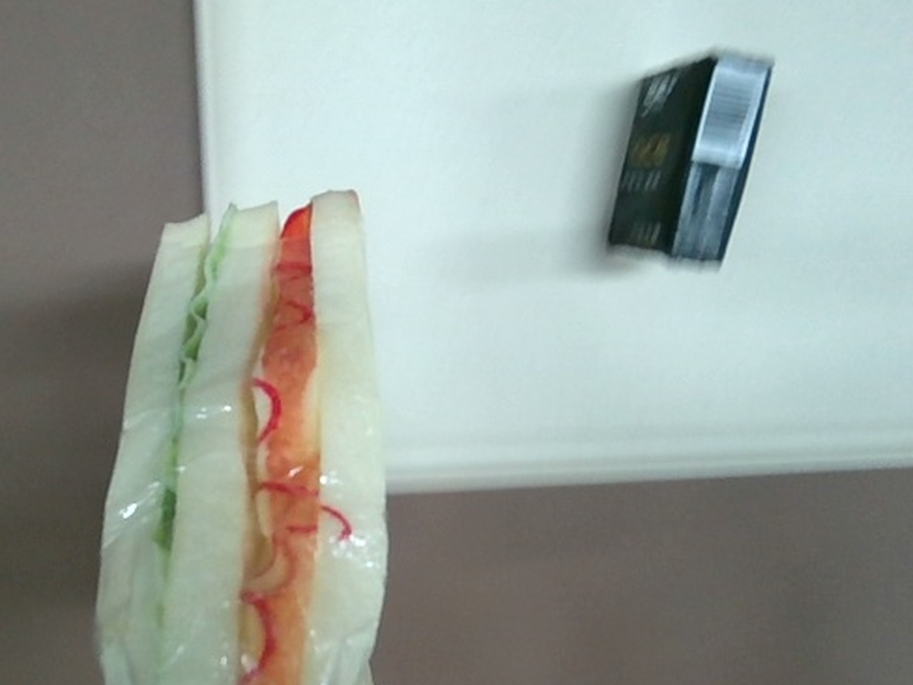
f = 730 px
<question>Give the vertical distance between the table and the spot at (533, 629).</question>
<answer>approx. 0.0 cm</answer>
